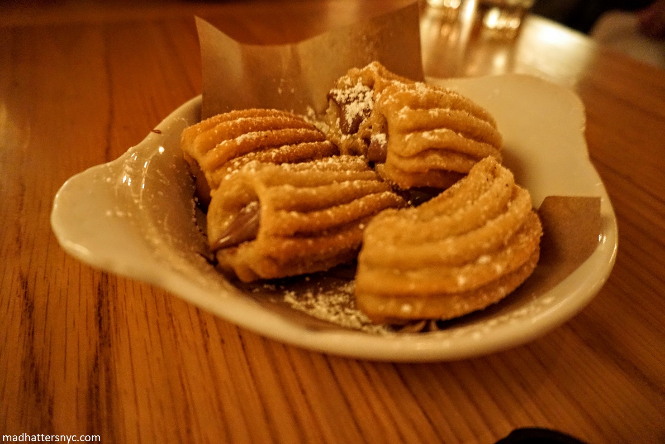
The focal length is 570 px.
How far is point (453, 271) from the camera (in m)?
0.20
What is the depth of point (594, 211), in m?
0.23
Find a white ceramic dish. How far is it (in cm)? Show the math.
Position in the image: (167, 235)
Edge pixels: (59, 239), (614, 215)
Span in the image = sqrt((614 - 59)^2 + (239 - 215)^2) = 556 px
Real span: about 20.5 cm
Depth = focal length * real span / span in the image = 570 * 20.5 / 556 = 21.0 cm
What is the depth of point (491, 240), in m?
0.21
